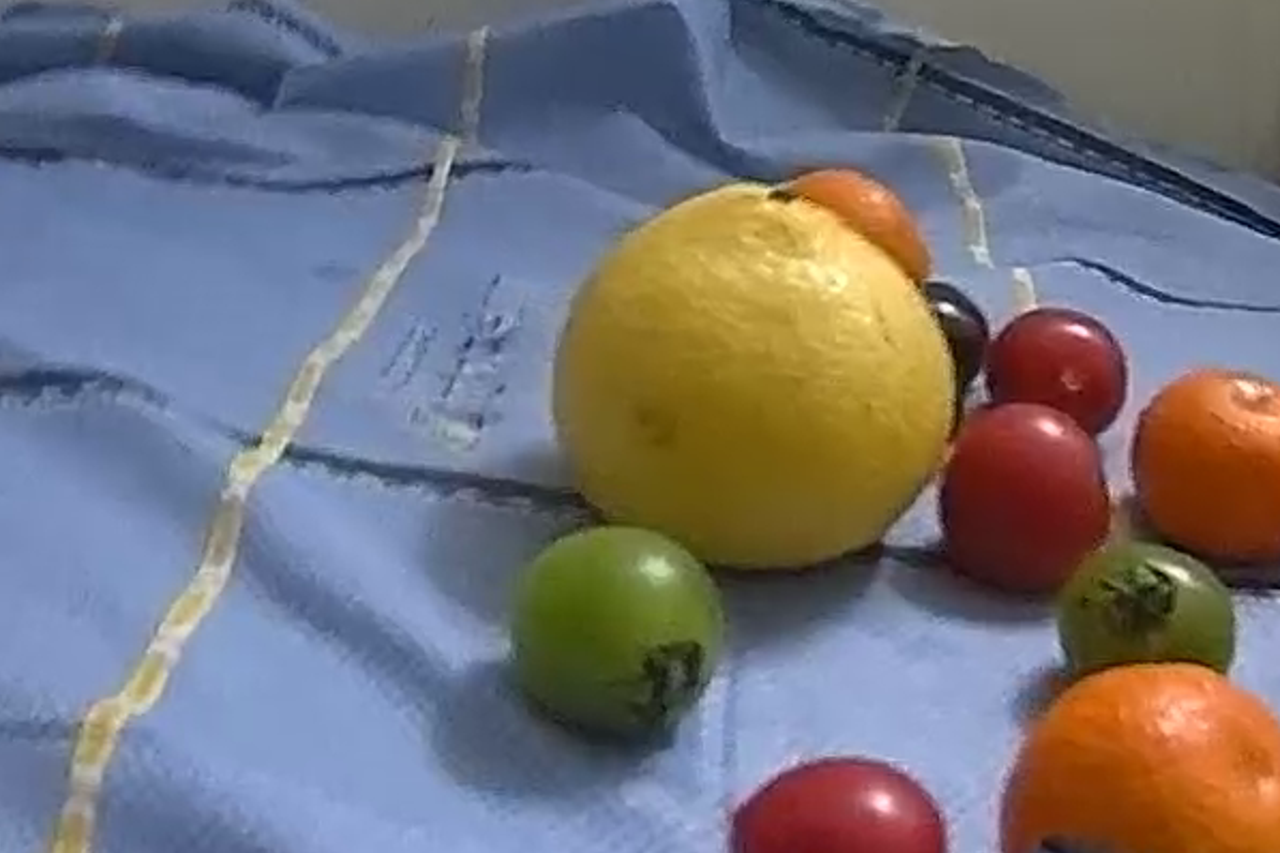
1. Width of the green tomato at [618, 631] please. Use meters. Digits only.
0.029
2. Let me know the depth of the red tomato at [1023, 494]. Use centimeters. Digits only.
25.9
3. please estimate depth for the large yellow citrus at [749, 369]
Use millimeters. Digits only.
243
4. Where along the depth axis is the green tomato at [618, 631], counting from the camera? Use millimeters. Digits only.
215
